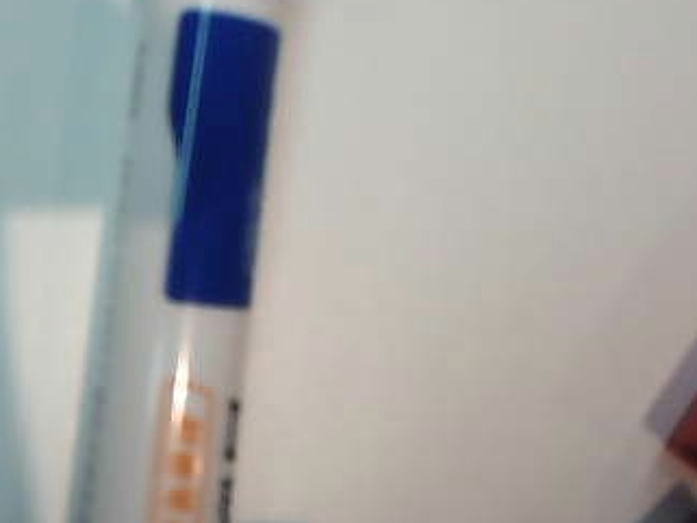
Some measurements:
Question: If I'm looking through this camera, how far away is the surface at (517, 166)?
A. 6.9 centimeters
B. 11.8 centimeters
C. 4.1 centimeters
D. 20.2 centimeters
Answer: B

Question: What's the distance to the surface at (281, 291) from the camera position?
A. 5.2 centimeters
B. 11.0 centimeters
Answer: B

Question: Guess how far the surface at (624, 5) is from the lens.
A. 22.7 centimeters
B. 12.2 centimeters
Answer: B

Question: i need the depth for the surface at (619, 40)
A. 65.9 centimeters
B. 37.6 centimeters
C. 21.4 centimeters
D. 12.2 centimeters
Answer: D

Question: What's the z-distance of the surface at (44, 14) from the camera?
A. 10.2 centimeters
B. 6.1 centimeters
Answer: A

